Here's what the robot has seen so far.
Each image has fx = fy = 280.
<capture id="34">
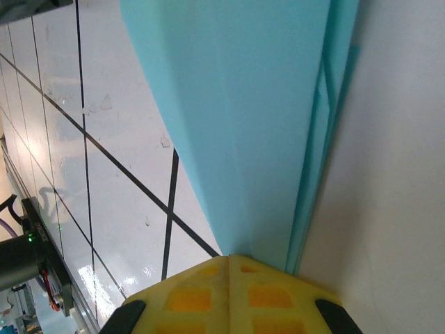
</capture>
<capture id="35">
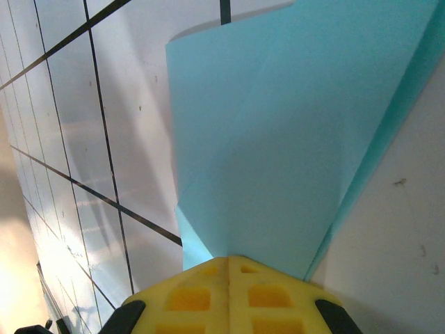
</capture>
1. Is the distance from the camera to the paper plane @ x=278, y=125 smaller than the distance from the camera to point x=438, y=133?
no
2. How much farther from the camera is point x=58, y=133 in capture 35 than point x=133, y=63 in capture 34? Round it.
12 cm
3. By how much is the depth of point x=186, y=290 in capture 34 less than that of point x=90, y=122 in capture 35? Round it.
10 cm
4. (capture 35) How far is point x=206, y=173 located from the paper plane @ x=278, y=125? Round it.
3 cm
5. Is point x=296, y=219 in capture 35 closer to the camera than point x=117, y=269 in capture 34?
yes
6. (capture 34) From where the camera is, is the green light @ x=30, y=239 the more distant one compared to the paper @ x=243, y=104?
yes
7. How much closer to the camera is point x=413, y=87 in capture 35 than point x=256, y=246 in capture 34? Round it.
4 cm
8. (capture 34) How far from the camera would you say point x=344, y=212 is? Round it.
6 cm
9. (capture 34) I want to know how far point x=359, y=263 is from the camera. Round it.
6 cm
